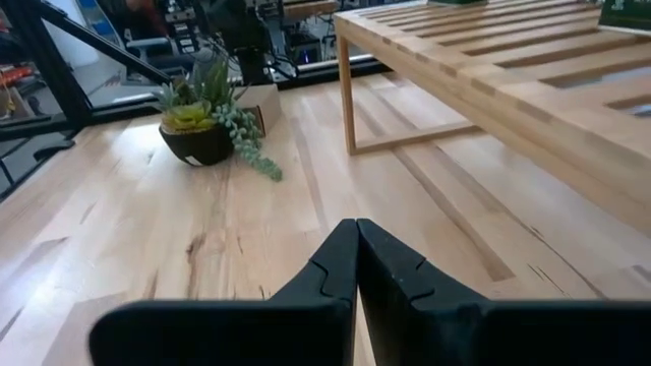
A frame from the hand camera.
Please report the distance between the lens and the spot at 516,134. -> ~0.112m
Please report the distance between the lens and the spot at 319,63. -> ~0.762m
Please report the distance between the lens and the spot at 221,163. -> ~0.453m
